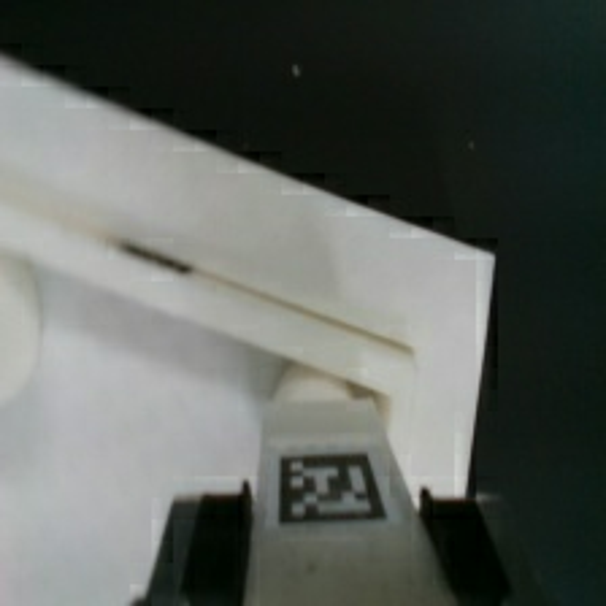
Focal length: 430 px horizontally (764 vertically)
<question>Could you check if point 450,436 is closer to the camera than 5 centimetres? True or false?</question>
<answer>false</answer>
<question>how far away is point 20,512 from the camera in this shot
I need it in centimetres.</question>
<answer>15.5 centimetres</answer>
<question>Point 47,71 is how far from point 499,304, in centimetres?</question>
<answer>16.6 centimetres</answer>
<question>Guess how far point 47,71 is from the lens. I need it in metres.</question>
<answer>0.149 metres</answer>
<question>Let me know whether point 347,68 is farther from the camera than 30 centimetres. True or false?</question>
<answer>false</answer>
